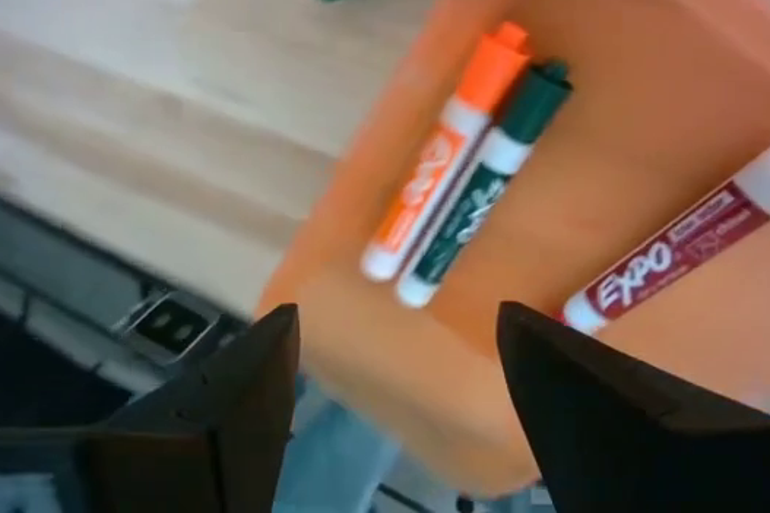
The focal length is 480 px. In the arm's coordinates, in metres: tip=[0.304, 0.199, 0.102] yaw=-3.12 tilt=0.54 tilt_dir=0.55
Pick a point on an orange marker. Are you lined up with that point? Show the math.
Orange marker: at (500, 57)
Going straight down, the gripper lands at: (502, 172)
Error right in the image ≈ -0.008 m
Error up in the image ≈ 0.038 m
Image right, in the arm's axes = (cos(yaw), sin(yaw)) = (cos(-3.12), sin(-3.12)) = (-1.000, -0.022)
Image up, in the arm's axes = (-sin(yaw), cos(yaw)) = (0.022, -1.000)
Move = error right × image right + error up × image up = -0.008 × (-1.000, -0.022) + 0.038 × (0.022, -1.000) = (0.009, -0.038) m
Target = tip + move = (0.304, 0.199) + (0.009, -0.038) = (0.313, 0.161) m
Distance to move = √(0.009² + (-0.038)²) = 0.039 m
Lined up (within 0.02 m)? 0.039 ≥ 0.02, so no
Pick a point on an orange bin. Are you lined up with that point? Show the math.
Orange bin: at (702, 72)
Going straight down, the gripper lands at: (502, 172)
Error right in the image ≈ 0.052 m
Error up in the image ≈ 0.038 m
Image right, in the arm's axes = (cos(yaw), sin(yaw)) = (cos(-3.12), sin(-3.12)) = (-1.000, -0.022)
Image up, in the arm's axes = (-sin(yaw), cos(yaw)) = (0.022, -1.000)
Move = error right × image right + error up × image up = 0.052 × (-1.000, -0.022) + 0.038 × (0.022, -1.000) = (-0.051, -0.039) m
Target = tip + move = (0.304, 0.199) + (-0.051, -0.039) = (0.253, 0.160) m
Distance to move = √((-0.051)² + (-0.039)²) = 0.064 m
Lined up (within 0.02 m)? 0.064 ≥ 0.02, so no
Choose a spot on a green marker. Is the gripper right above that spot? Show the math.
Green marker: at (506, 148)
Going straight down, the gripper lands at: (502, 172)
Error right in the image ≈ 0.000 m
Error up in the image ≈ 0.009 m
Image right, in the arm's axes = (cos(yaw), sin(yaw)) = (cos(-3.12), sin(-3.12)) = (-1.000, -0.022)
Image up, in the arm's axes = (-sin(yaw), cos(yaw)) = (0.022, -1.000)
Move = error right × image right + error up × image up = 0.000 × (-1.000, -0.022) + 0.009 × (0.022, -1.000) = (0.000, -0.009) m
Target = tip + move = (0.304, 0.199) + (0.000, -0.009) = (0.304, 0.190) m
Distance to move = √(0.000² + (-0.009)²) = 0.009 m
Lined up (within 0.02 m)? 0.009 < 0.02, so yes
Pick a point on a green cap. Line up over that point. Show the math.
Green cap: at (545, 89)
Going straight down, the gripper lands at: (502, 172)
Error right in the image ≈ 0.009 m
Error up in the image ≈ 0.031 m
Image right, in the arm's axes = (cos(yaw), sin(yaw)) = (cos(-3.12), sin(-3.12)) = (-1.000, -0.022)
Image up, in the arm's axes = (-sin(yaw), cos(yaw)) = (0.022, -1.000)
Move = error right × image right + error up × image up = 0.009 × (-1.000, -0.022) + 0.031 × (0.022, -1.000) = (-0.008, -0.031) m
Target = tip + move = (0.304, 0.199) + (-0.008, -0.031) = (0.296, 0.168) m
Distance to move = √((-0.008)² + (-0.031)²) = 0.032 m
Lined up before the move (within 0.02 m)? 0.032 ≥ 0.02, so no
